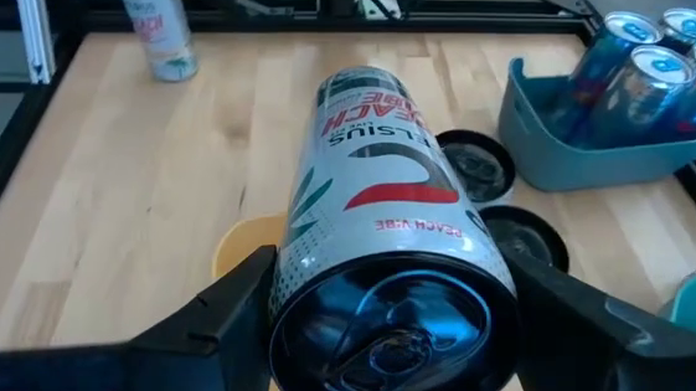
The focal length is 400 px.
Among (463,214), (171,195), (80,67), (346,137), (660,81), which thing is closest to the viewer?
(463,214)

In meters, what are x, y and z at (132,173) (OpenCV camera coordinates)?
(-0.224, -0.023, 0.420)

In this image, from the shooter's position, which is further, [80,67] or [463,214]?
[80,67]

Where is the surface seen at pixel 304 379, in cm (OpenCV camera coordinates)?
(-0.9, 3.8, 8.2)

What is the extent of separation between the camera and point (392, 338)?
0.252 ft

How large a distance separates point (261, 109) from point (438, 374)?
443mm

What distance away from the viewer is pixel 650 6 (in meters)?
2.389

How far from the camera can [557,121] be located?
45.5cm

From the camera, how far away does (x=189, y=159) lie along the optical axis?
0.435 m

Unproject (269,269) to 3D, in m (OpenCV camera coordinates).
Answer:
(-0.017, 0.017, 0.089)

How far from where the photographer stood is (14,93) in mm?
489

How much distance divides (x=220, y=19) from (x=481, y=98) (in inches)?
15.01

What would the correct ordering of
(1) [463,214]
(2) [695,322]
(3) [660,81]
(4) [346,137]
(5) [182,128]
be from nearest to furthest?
(1) [463,214] < (4) [346,137] < (2) [695,322] < (3) [660,81] < (5) [182,128]

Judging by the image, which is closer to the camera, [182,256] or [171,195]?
[182,256]

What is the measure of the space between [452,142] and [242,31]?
0.452 metres

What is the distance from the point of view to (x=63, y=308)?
33.1 centimetres

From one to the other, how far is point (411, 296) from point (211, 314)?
3.5 cm

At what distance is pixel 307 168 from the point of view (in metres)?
0.114

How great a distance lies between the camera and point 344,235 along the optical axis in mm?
77

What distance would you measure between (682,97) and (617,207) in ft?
0.401

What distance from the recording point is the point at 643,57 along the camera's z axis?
345 mm

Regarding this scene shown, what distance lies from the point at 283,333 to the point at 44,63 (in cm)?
58.6
